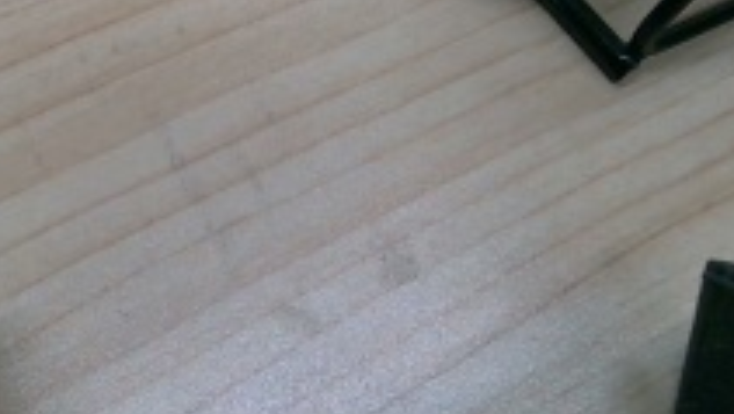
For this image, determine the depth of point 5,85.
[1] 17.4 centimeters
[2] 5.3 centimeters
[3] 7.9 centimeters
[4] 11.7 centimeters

[4] 11.7 centimeters

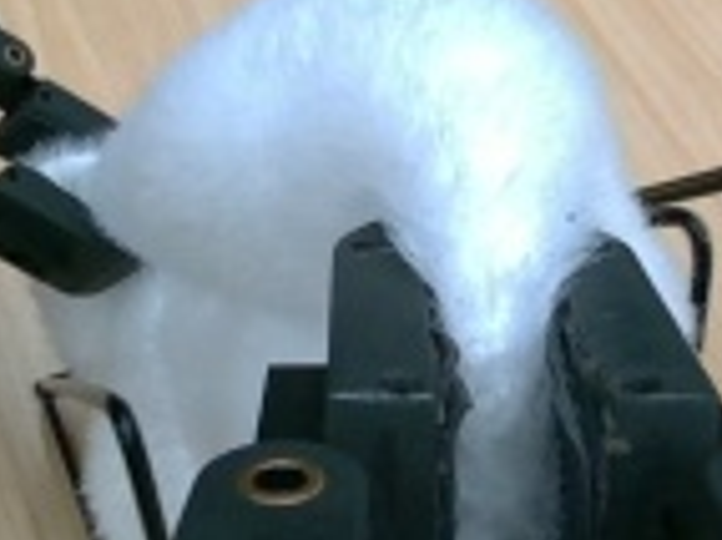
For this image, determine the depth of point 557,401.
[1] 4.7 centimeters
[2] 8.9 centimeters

[2] 8.9 centimeters

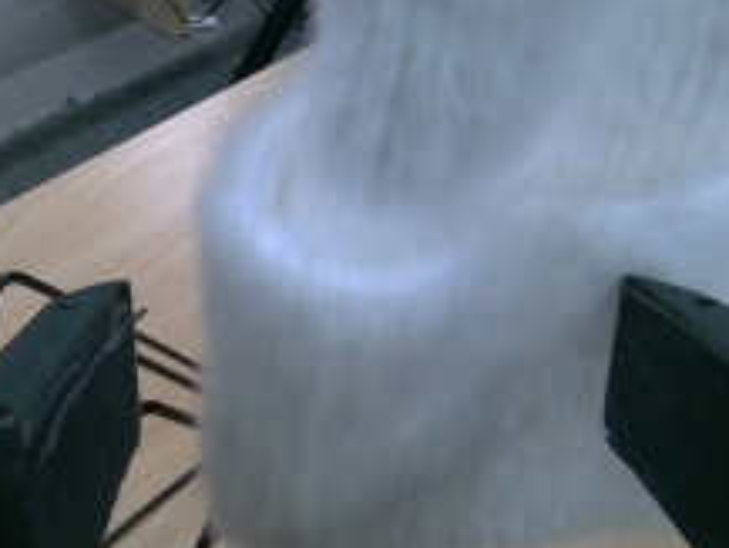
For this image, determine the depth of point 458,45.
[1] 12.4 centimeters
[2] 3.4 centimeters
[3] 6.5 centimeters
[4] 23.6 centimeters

[1] 12.4 centimeters

